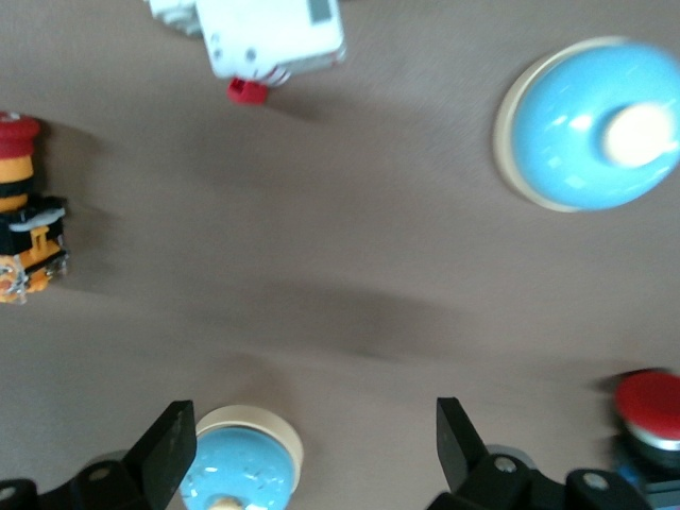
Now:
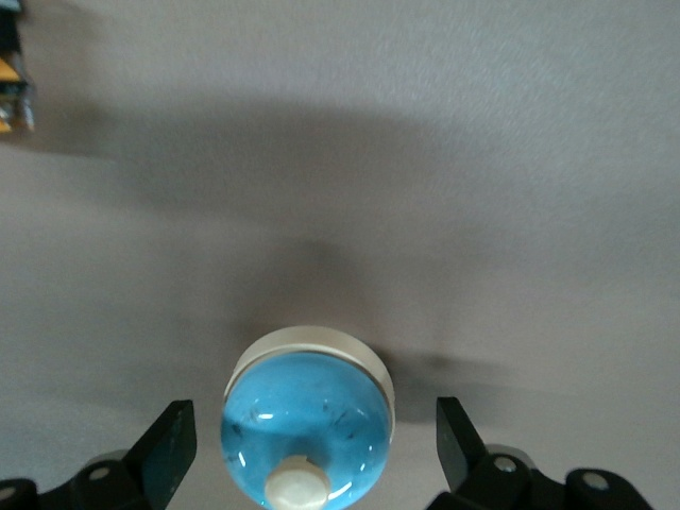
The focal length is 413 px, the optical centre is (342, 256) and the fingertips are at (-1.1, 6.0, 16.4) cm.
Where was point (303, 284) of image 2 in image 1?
[244, 380]
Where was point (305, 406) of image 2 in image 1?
[234, 466]
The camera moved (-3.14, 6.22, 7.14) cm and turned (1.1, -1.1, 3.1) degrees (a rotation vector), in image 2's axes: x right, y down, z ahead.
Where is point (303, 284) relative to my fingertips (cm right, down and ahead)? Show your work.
Match in image 1: (244, 380)
Lens distortion: small
Corrected for the turn = (244, 380) rotated by (-1.1, 1.1, -3.1) degrees = (259, 393)
Disparity in y = 393 - 284 = 109 px
Pixels from centre = 393 - 256 = 137 px
Depth = (focal length · move down - pixels from centre · move ahead) / disparity = (413 · 6.22 - 137 · 7.14) / 109 = (2568.86 - 978.18) / 109 = 1590.68 / 109 = 14.6 cm
Right of the camera = (x - centre x) · depth / focal length = (303 - 342) · 14.6 / 413 = -1.4 cm
Down from the camera = (y - centre y) · depth / focal length = (284 - 256) · 14.6 / 413 = 1.0 cm
From the fingertips = (right, down, depth) - fingertips = (-1.4, 1.0, 14.6) - (-1.1, 6.0, 16.4) = (-0.3, -5.0, -1.8) cm
Between the fingers? no
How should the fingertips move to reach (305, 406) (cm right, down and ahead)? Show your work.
Match in image 1: (234, 466)
Lens distortion: small
Corrected for the turn = (234, 466) rotated by (-1.1, 1.1, -3.1) degrees = (253, 480)
Disparity in y = 480 - 406 = 74 px
Pixels from centre = 480 - 256 = 224 px
Depth = (focal length · move down - pixels from centre · move ahead) / disparity = (413 · 6.22 - 224 · 7.14) / 74 = (2568.86 - 1599.36) / 74 = 969.5 / 74 = 13.1 cm
Right of the camera = (x - centre x) · depth / focal length = (305 - 342) · 13.1 / 413 = -1.2 cm
Down from the camera = (y - centre y) · depth / focal length = (406 - 256) · 13.1 / 413 = 4.8 cm
From the fingertips = (right, down, depth) - fingertips = (-1.2, 4.8, 13.1) - (-1.1, 6.0, 16.4) = (-0.1, -1.2, -3.3) cm
Between the fingers? maybe
